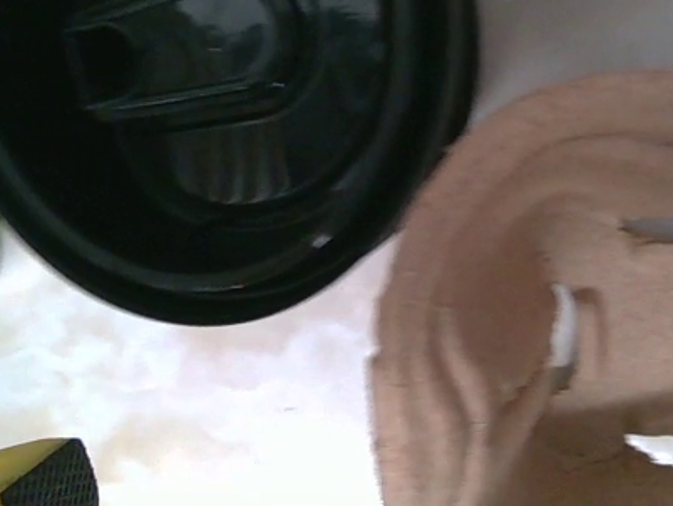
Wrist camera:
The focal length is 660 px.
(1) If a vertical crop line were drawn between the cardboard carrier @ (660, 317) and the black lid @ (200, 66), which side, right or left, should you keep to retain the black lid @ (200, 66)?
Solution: left
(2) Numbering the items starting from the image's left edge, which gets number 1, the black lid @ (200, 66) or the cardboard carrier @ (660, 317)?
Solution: the black lid
